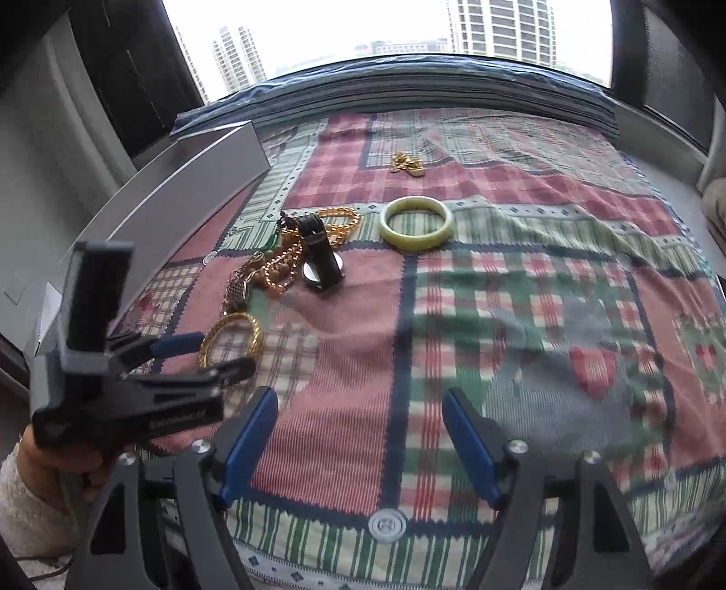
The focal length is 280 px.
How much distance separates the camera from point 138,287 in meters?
0.311

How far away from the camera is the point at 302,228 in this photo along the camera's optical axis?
7.78 inches

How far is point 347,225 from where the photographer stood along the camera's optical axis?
0.921ft

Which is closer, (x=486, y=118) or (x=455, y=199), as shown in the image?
(x=455, y=199)

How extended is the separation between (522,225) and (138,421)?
0.347 metres

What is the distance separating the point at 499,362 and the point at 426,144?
34.9cm

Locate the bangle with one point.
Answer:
[232,341]

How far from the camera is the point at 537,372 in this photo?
0.167 metres

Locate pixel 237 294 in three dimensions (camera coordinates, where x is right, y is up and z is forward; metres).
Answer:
(-0.118, 0.019, 0.255)

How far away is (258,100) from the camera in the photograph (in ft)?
1.644

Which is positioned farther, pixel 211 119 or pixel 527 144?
pixel 211 119

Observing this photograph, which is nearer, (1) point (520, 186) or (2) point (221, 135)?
(1) point (520, 186)

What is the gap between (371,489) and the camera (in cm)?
15.2

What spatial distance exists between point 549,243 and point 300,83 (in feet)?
1.985

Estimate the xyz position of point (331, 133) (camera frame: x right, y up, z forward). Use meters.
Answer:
(-0.053, 0.341, 0.448)

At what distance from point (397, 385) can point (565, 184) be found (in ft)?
1.127

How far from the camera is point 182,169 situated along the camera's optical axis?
29.8 centimetres

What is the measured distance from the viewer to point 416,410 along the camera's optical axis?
6.90 inches
